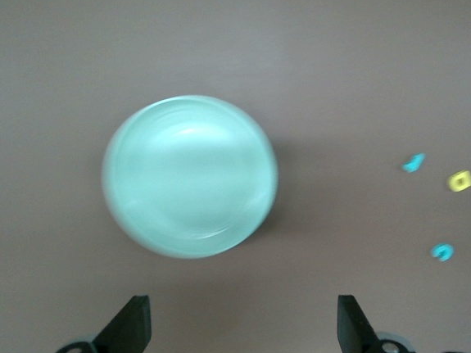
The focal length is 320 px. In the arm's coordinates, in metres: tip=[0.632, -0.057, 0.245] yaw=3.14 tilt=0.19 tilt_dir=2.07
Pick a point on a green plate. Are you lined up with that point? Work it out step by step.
Green plate: pixel (190, 166)
Spot straight below the gripper: (238, 181)
Gap right in the picture ≈ -0.058 m
Gap up in the picture ≈ 0.022 m
Picture right, in the arm's axes = (cos(yaw), sin(yaw)) = (cos(3.14), sin(3.14)) = (-1.000, 0.002)
Picture up, in the arm's axes = (-sin(yaw), cos(yaw)) = (-0.002, -1.000)
Move = gap right × picture right + gap up × picture up = -0.058 × (-1.000, 0.002) + 0.022 × (-0.002, -1.000) = (0.058, -0.022) m
Goal = tip + move = (0.632, -0.057) + (0.058, -0.022) = (0.690, -0.079) m
Length of the move = √(0.058² + (-0.022)²) = 0.062 m
Lined up (within 0.02 m)? 0.062 ≥ 0.02, so no
